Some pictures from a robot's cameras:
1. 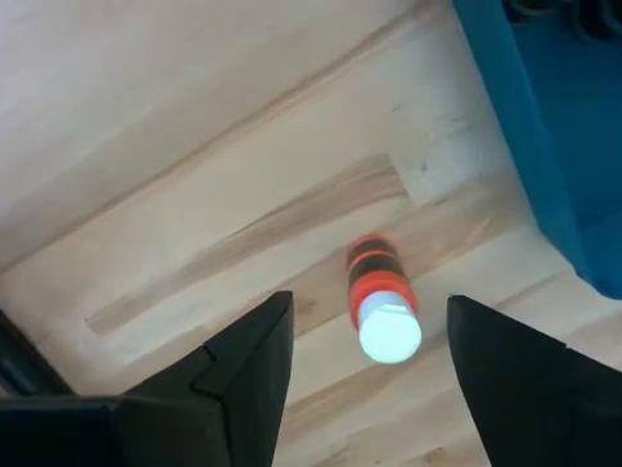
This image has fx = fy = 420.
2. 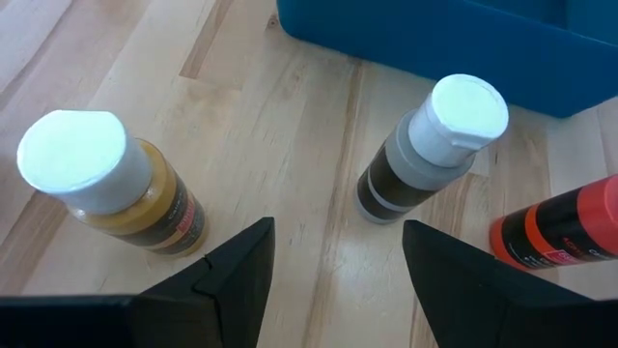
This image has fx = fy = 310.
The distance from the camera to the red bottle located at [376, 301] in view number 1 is 189 millimeters.
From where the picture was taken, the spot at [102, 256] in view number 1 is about 288 millimeters away.
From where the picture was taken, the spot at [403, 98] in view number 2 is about 225 millimeters away.
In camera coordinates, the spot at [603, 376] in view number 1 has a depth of 61 millimeters.
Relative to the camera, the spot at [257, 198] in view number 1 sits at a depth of 270 millimeters.
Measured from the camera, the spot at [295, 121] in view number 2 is 208 millimeters away.
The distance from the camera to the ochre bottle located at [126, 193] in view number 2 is 95 millimeters.
